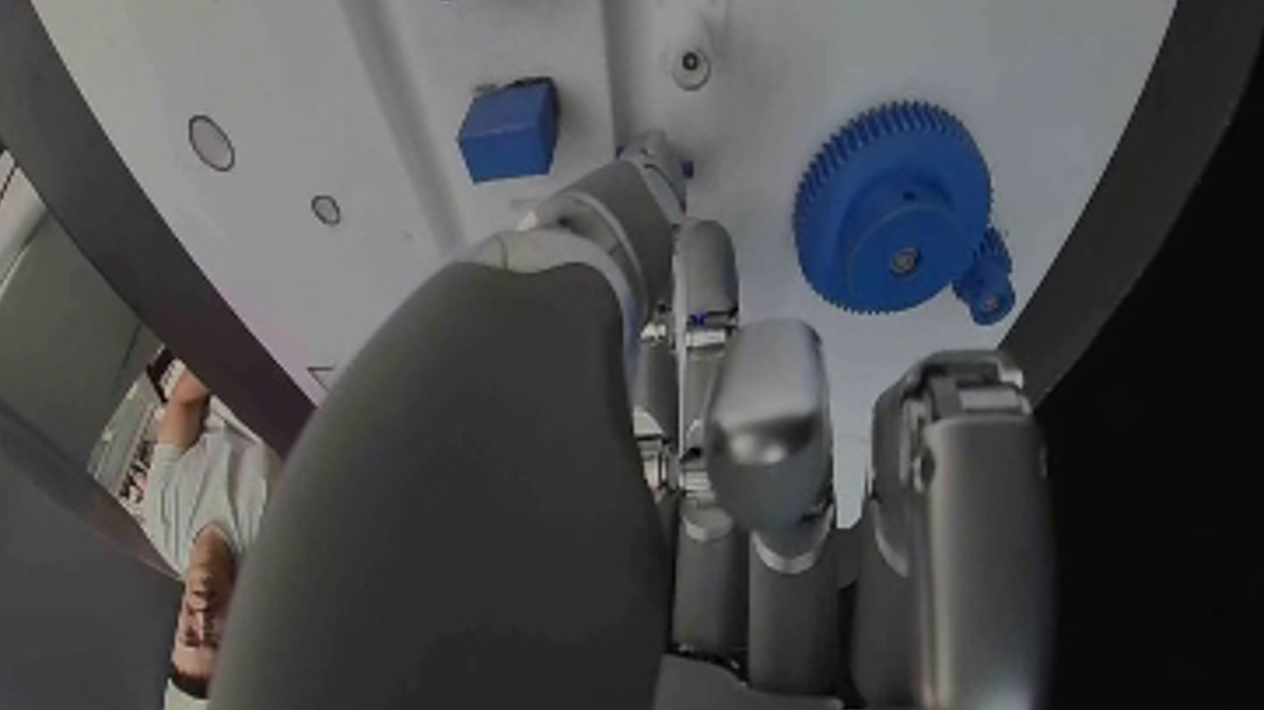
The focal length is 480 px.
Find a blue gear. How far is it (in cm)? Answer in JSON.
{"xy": [891, 208], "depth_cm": 10.8}
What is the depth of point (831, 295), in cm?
14.4
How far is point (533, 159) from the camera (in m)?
0.11
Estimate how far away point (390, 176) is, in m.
0.14
